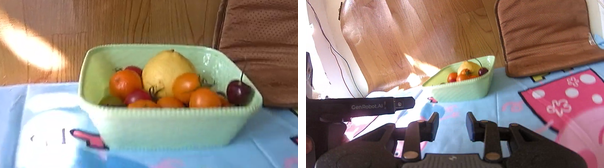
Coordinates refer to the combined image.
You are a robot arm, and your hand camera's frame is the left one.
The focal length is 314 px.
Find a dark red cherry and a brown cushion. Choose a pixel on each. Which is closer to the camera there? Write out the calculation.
Dark red cherry: pixel (236, 91), depth ≈ 29.4 cm
Brown cushion: pixel (297, 16), depth ≈ 47.1 cm
Depths: 29.4 < 47.1
Closer to the camera: dark red cherry
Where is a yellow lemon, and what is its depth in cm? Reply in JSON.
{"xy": [167, 66], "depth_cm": 33.4}
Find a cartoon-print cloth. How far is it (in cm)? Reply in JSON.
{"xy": [268, 164], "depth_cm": 28.1}
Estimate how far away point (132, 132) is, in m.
0.272
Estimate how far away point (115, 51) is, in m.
0.395
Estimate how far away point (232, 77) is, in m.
0.349
